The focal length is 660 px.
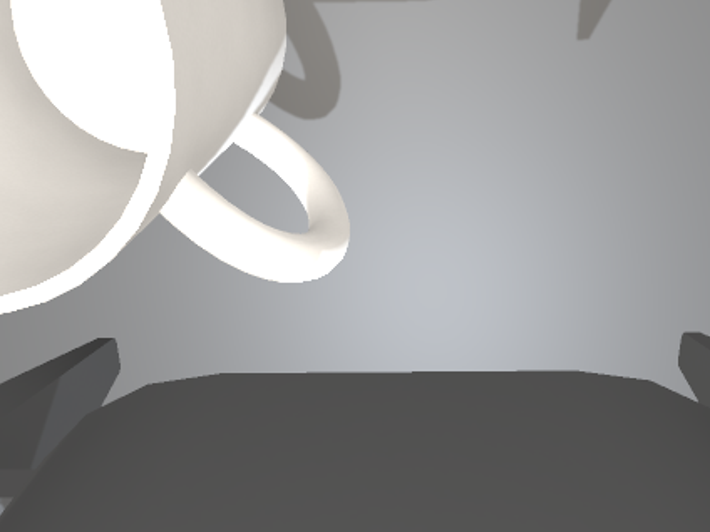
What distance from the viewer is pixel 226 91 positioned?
0.423 ft

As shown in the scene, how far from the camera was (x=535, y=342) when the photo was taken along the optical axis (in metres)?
0.229

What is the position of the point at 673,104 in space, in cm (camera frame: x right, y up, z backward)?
(9.7, 4.9, -19.4)

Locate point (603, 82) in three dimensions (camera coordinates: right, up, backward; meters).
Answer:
(0.075, 0.055, -0.193)

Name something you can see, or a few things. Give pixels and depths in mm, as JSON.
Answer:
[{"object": "mug", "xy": [54, 72], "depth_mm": 198}]

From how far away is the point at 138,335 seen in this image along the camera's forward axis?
237 mm

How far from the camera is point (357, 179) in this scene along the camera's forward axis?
21.0cm

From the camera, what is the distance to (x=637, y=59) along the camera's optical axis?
19.0 cm

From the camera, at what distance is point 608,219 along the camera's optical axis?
8.27 inches

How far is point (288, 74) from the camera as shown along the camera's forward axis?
19.8 centimetres

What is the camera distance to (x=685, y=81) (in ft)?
0.628
